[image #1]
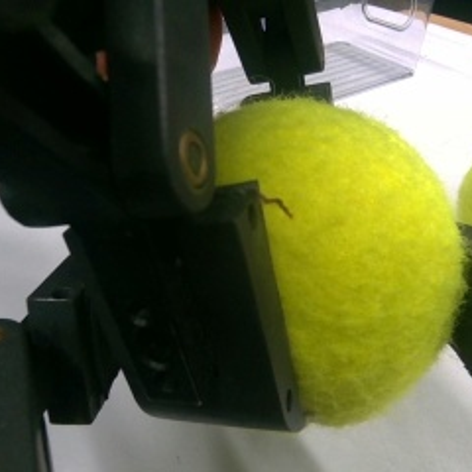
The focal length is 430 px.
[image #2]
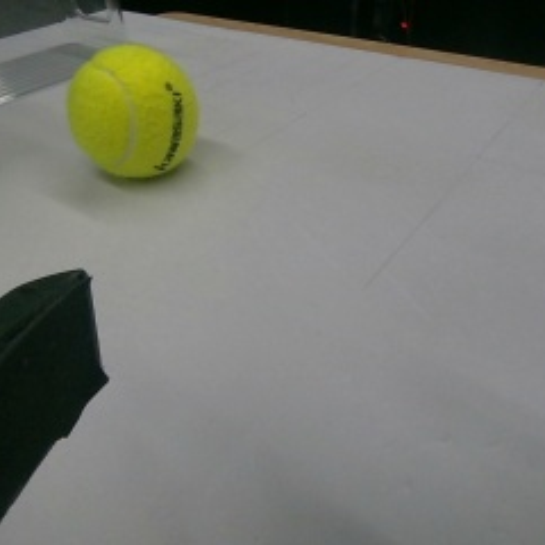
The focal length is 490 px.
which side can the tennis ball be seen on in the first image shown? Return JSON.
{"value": "right"}
